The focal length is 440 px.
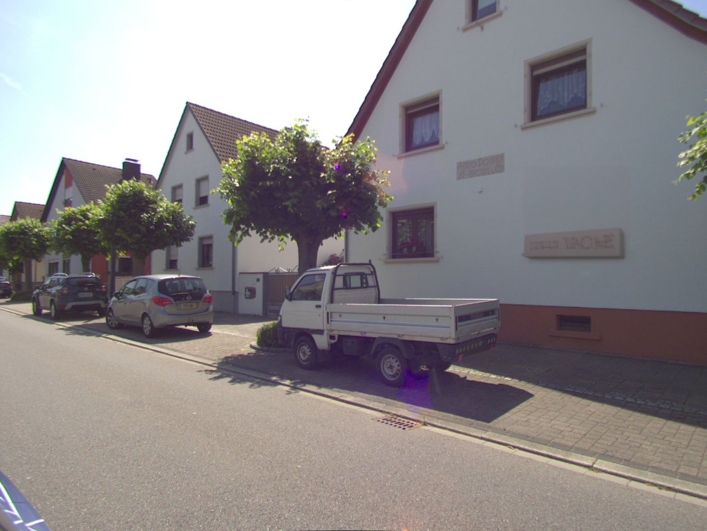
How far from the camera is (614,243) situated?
28.6 ft

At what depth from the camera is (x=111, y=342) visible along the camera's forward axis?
11.1 m

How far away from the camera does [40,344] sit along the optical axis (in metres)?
10.2

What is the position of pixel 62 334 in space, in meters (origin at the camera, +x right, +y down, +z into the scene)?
(-8.09, 1.86, 12.14)

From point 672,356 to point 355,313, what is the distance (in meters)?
5.92

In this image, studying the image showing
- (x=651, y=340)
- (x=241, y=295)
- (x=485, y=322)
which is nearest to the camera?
(x=485, y=322)

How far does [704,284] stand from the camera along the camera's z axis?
7.72m

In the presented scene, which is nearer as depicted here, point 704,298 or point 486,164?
point 704,298

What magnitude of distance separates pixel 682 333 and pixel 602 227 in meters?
2.45

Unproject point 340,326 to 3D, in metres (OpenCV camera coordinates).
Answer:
(-0.21, 0.92, 6.84)

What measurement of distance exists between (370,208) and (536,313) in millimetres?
4255

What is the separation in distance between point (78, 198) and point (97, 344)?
88.5ft

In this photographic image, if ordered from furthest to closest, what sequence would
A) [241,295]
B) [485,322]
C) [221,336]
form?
1. [241,295]
2. [221,336]
3. [485,322]

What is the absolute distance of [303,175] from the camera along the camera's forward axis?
31.7 feet

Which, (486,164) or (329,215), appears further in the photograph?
(486,164)

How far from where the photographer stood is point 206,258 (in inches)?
793

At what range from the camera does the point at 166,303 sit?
36.7 ft

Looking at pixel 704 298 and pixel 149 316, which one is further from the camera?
pixel 149 316

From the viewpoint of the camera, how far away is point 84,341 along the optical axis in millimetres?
10842

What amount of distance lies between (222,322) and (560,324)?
10.4 m

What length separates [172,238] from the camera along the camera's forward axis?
52.7ft

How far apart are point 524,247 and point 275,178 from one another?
5.80 metres

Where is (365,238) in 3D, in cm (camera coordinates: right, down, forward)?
(35, -78, 1308)
